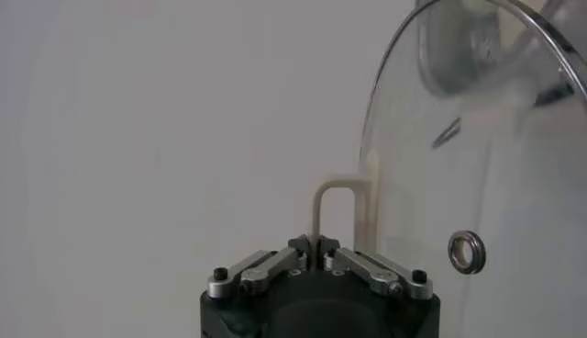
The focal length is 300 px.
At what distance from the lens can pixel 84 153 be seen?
1.769 ft

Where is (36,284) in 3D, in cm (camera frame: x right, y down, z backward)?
(-45.8, 20.1, -52.8)

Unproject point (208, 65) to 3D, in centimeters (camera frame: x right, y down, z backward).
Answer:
(-15.3, -18.5, -53.4)

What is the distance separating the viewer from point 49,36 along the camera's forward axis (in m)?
0.536

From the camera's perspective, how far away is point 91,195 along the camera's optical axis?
534 mm

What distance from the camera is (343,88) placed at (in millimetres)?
542

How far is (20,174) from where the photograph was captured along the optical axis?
0.538m

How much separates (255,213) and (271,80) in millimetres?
237

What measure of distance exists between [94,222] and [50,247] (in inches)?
3.58

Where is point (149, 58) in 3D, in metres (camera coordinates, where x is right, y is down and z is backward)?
(-0.260, -0.200, -0.536)

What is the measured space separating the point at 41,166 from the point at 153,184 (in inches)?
8.28

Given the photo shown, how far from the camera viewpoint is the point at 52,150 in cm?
53.8

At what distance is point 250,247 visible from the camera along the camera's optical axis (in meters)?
0.529

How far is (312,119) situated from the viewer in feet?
1.771

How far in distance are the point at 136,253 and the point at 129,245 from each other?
0.018 m

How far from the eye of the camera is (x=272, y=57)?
0.536 metres

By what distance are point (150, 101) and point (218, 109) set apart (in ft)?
0.407

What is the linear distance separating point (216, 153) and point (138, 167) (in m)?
0.144
